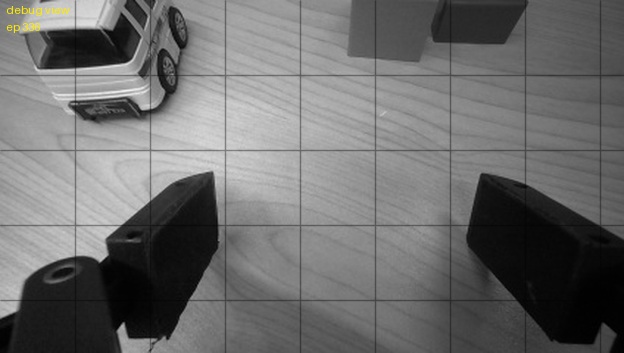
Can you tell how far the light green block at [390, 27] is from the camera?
The light green block at [390, 27] appears at a camera distance of 0.126 m.
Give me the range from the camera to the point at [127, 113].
The distance between the lens and the point at [127, 113] is 0.125 m.
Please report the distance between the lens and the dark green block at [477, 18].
The distance between the lens and the dark green block at [477, 18] is 0.133 m.
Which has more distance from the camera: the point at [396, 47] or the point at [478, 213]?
Given the point at [478, 213] and the point at [396, 47], the farther one from the lens is the point at [396, 47].
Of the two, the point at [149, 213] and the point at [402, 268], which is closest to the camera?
Of the point at [149, 213] and the point at [402, 268], the camera is closer to the point at [149, 213].
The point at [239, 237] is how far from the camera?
Judging by eye, the point at [239, 237] is 0.104 m from the camera.
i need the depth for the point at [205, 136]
The point at [205, 136] sits 0.124 m from the camera.
